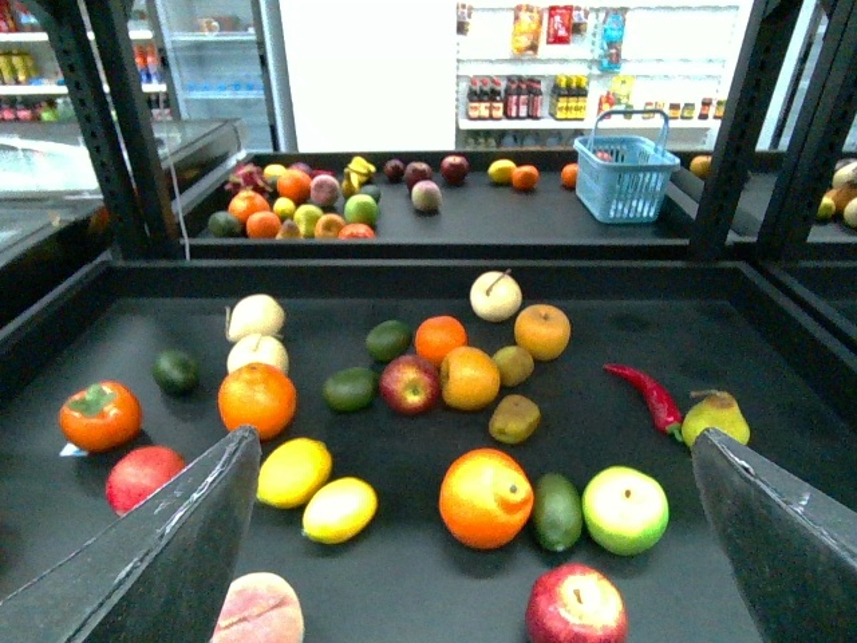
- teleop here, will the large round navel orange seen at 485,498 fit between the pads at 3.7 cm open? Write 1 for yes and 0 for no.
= 0
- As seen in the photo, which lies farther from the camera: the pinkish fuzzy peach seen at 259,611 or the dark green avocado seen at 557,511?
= dark green avocado
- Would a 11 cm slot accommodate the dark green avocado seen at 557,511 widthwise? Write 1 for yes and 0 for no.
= 1
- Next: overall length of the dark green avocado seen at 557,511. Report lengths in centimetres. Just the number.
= 7.9
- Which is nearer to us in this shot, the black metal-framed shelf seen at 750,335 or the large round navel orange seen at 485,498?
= large round navel orange
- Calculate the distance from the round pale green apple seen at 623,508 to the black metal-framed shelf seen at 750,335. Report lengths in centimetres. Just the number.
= 52.5
